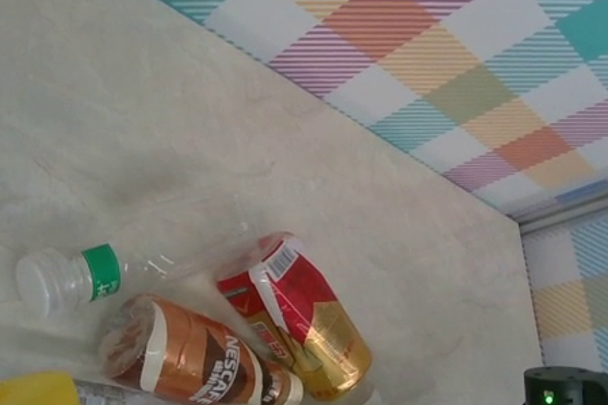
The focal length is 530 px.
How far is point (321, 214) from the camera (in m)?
0.574
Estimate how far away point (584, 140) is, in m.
0.764
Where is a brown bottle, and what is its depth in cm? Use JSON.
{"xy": [192, 359], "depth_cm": 33.9}
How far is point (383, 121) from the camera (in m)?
0.710
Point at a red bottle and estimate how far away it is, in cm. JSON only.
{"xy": [299, 312], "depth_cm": 41.8}
